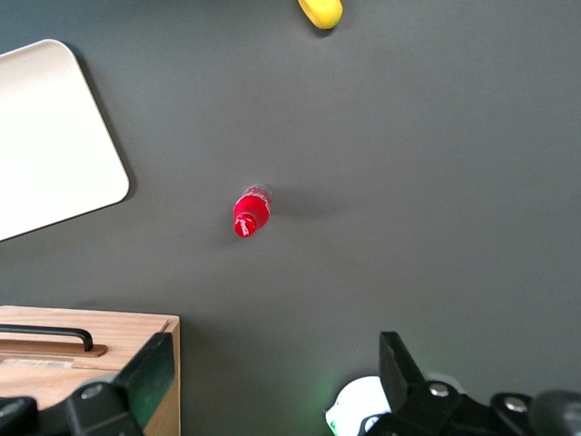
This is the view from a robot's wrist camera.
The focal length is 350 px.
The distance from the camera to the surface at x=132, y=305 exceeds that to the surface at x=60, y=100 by 88 mm.
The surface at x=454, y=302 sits 662 mm from the camera.
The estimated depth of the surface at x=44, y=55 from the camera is 541 mm.
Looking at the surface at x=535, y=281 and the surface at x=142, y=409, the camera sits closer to the surface at x=142, y=409.
